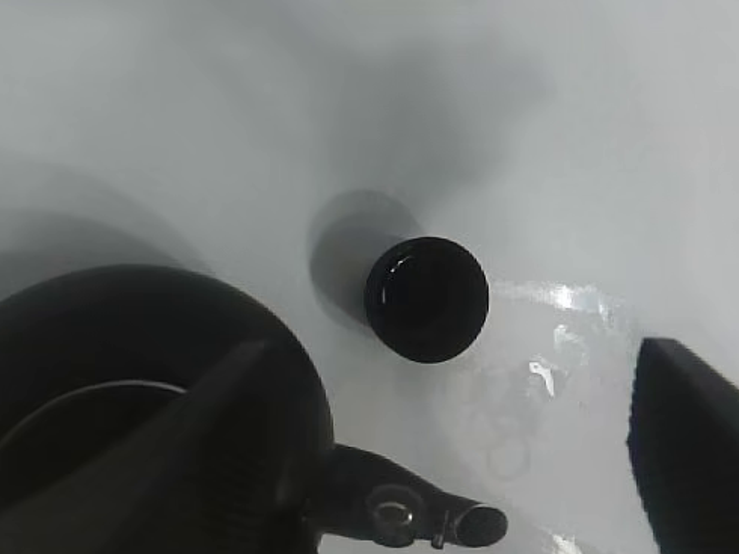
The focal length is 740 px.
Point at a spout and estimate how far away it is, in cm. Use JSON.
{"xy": [368, 497], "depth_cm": 23.8}
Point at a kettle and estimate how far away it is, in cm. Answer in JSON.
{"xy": [157, 455], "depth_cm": 8.3}
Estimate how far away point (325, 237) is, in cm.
31.5
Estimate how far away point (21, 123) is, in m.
0.278
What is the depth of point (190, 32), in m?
0.303
